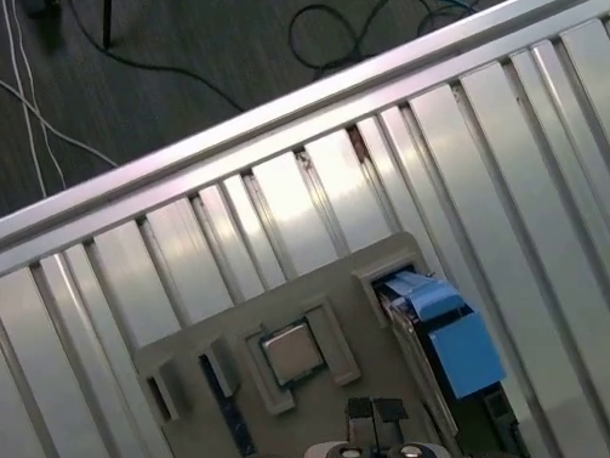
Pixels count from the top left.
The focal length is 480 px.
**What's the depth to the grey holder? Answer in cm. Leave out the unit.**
32.2

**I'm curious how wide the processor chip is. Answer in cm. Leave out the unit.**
3.3

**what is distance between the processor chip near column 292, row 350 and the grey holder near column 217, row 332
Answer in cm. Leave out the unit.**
5.3

